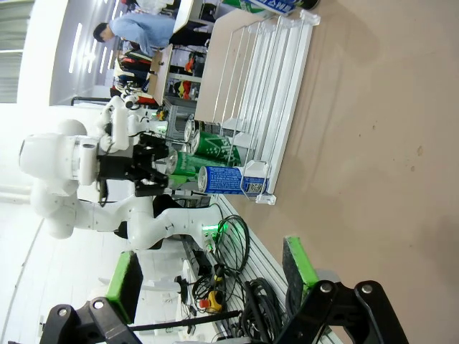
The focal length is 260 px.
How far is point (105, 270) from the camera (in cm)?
303.5
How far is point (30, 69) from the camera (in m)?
2.88
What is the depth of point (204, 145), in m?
0.53
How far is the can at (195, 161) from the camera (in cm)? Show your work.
Physical size ≈ 4.3 cm
Edges: (194, 175), (196, 154)
Size in pixels = √((196 - 194)² + (175 - 154)²) = 21 px
Distance from the camera = focal length · physical size / size in pixels = 260 · 4.3 / 21 = 53.2 cm
